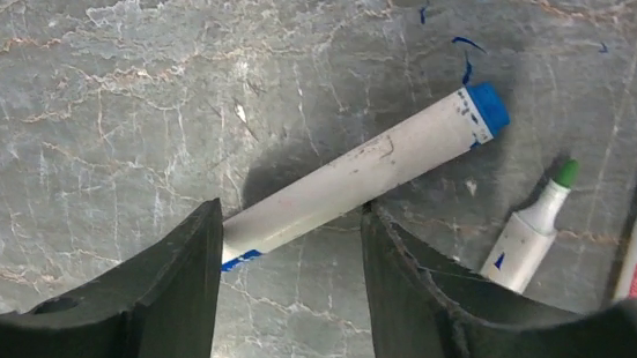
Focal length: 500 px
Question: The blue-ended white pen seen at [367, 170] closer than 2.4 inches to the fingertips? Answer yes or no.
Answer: yes

